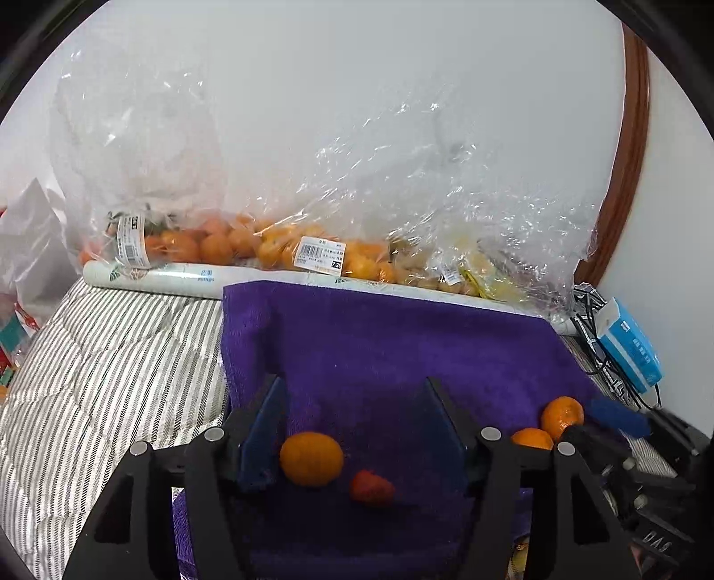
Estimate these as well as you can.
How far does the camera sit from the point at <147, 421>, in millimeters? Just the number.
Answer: 136
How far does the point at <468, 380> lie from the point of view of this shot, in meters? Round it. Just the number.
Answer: 0.22
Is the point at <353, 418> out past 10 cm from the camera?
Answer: yes
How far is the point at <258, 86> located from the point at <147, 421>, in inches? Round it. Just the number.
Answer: 15
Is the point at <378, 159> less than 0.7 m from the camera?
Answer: yes
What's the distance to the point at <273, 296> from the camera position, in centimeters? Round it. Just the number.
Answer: 21
